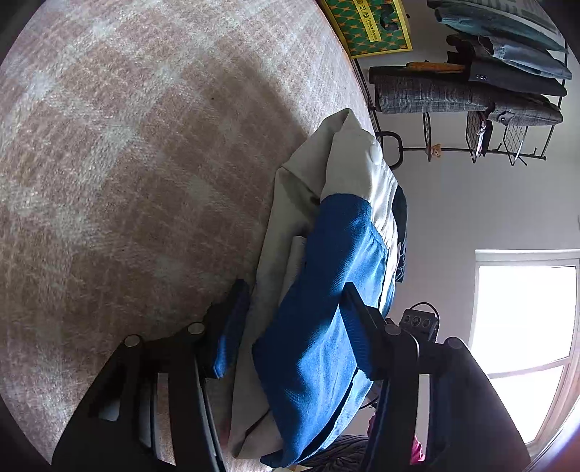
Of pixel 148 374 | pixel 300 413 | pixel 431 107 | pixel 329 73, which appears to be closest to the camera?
pixel 148 374

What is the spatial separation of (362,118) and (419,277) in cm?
121.4

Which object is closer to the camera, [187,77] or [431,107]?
[187,77]

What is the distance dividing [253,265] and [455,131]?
183.7 centimetres

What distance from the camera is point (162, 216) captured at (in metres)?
0.084

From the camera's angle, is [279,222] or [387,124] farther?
[387,124]

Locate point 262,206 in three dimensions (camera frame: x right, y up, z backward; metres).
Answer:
(-0.018, 0.015, -0.140)

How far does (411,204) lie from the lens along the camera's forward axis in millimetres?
1449

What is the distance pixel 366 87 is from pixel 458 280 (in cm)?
128.6

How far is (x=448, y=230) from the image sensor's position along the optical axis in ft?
4.097

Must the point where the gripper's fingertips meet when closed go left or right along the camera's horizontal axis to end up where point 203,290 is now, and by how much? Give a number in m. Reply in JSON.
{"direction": "left", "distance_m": 0.043}

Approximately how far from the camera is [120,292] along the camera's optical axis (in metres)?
0.067

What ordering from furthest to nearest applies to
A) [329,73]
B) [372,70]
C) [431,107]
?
[372,70] > [431,107] > [329,73]

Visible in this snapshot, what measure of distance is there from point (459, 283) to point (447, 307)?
173mm

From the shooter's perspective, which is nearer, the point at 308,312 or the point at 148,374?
the point at 148,374

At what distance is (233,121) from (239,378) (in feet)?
0.495

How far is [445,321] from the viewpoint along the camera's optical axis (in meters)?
1.060

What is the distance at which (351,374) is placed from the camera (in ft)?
0.433

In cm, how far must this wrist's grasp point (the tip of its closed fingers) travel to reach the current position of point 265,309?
2.0

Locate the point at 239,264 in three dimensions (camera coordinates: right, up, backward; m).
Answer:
(-0.029, -0.019, -0.123)

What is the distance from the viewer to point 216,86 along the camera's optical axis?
10.2 centimetres

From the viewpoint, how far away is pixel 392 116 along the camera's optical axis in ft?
4.246

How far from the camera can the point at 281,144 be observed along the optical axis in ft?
0.507

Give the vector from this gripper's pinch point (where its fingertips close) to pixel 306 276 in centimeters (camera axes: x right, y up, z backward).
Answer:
(0.8, 1.2, 2.3)

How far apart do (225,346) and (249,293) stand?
4.8 centimetres

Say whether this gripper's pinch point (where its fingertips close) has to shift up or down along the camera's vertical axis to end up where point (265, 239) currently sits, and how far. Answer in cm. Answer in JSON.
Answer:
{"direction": "up", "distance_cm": 2.9}

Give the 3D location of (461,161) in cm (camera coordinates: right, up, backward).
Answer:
(137.0, 55.4, -134.5)
